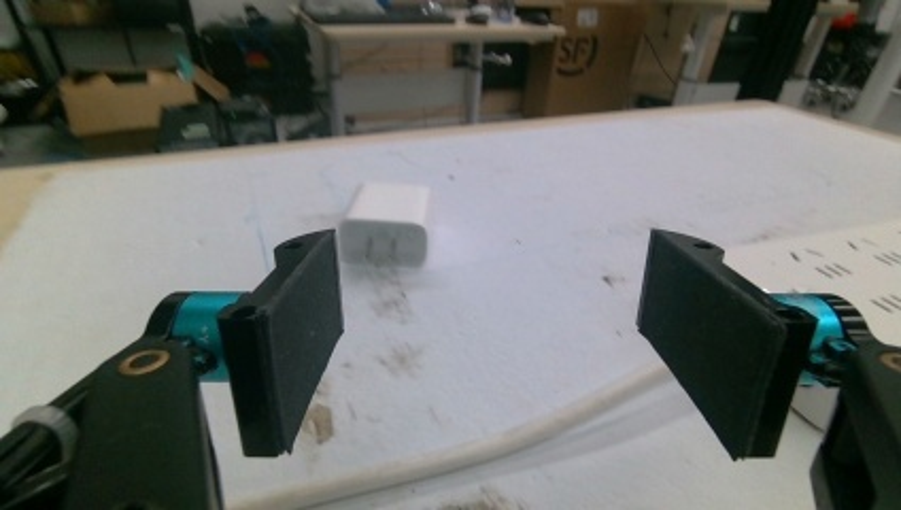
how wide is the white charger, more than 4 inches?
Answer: No
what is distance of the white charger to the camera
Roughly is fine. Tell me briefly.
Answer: Somewhere near 10 inches.
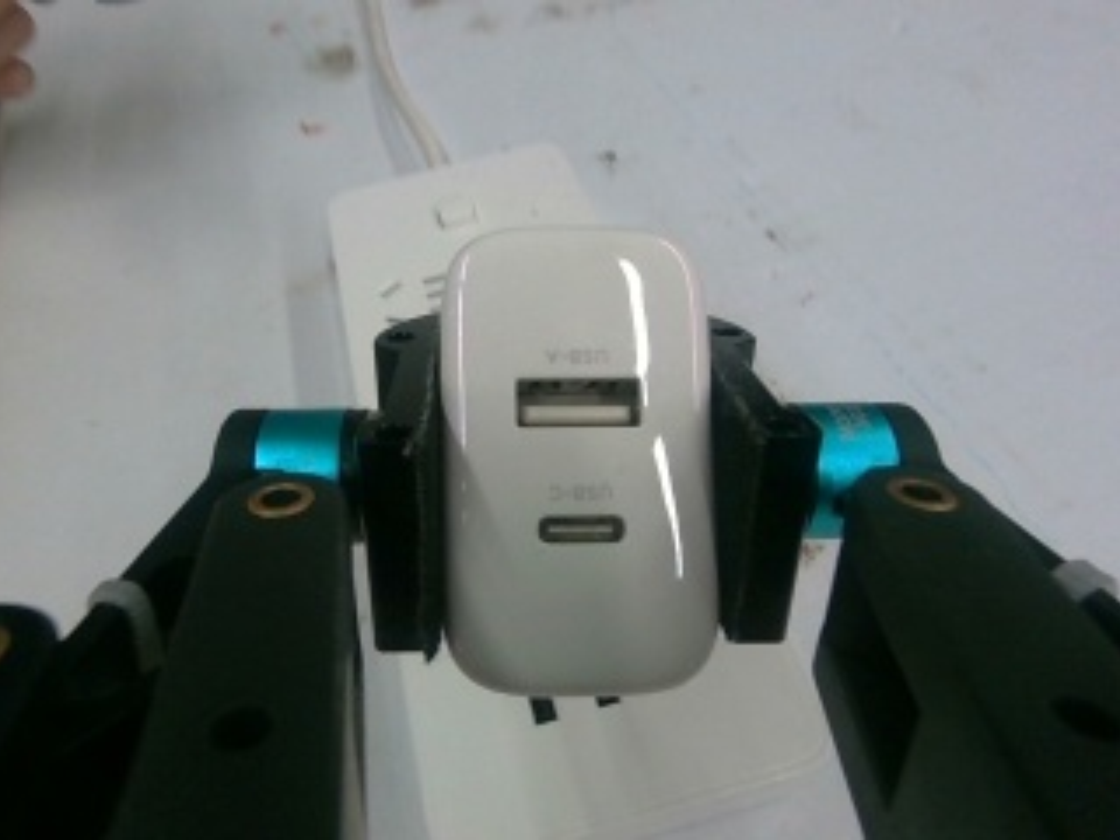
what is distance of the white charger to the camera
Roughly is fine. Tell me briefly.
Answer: Somewhere near 4 inches.
